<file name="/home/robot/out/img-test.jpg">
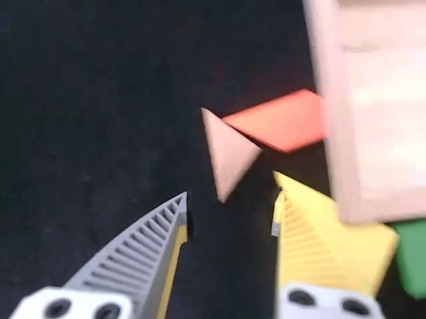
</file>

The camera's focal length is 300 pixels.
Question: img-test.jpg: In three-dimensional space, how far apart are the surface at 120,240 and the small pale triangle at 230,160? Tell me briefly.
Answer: Just about 3.0 inches.

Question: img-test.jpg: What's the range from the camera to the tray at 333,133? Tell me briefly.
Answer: Around 6.2 inches.

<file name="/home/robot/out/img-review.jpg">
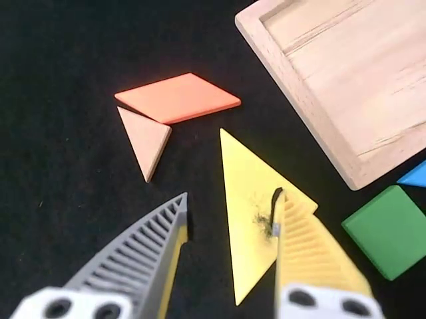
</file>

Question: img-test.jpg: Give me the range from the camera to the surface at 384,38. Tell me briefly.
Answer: About 6.6 inches.

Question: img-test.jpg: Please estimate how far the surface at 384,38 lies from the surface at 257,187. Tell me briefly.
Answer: I'd say 4.3 inches.

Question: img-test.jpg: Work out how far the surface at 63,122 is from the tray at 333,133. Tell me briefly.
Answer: About 5.6 inches, straight-line.

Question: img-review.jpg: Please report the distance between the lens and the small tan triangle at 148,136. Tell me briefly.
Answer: 6.9 inches from the camera.

